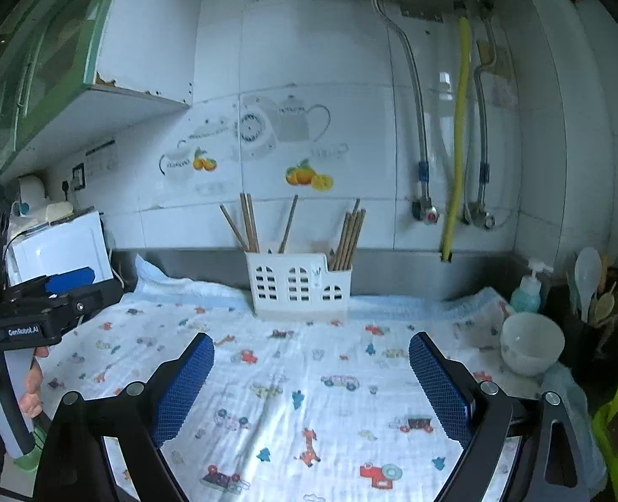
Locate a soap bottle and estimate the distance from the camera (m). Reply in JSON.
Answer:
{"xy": [528, 290], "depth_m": 0.357}

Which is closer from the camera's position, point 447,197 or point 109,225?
point 447,197

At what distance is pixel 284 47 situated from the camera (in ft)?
1.435

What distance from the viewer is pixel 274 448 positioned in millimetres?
234

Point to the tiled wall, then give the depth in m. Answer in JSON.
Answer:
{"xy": [311, 61], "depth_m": 0.444}

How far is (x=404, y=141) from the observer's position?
1.562 feet

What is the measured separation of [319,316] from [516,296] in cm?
40.0

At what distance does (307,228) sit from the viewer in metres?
0.563

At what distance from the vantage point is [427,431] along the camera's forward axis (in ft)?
0.774

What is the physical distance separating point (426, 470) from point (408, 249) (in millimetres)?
444

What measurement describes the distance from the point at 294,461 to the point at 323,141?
0.538m

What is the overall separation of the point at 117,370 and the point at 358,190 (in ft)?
1.914

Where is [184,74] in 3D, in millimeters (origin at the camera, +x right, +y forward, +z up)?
(-282, 443, 410)

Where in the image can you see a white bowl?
(529,341)

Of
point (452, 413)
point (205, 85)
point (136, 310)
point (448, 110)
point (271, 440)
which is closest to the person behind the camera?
point (452, 413)

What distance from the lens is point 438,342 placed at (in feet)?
1.304

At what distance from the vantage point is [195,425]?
10.14 inches

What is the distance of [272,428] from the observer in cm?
26.1

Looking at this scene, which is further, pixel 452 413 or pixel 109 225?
pixel 109 225

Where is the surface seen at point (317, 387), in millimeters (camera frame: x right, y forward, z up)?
(12, 329, -192)
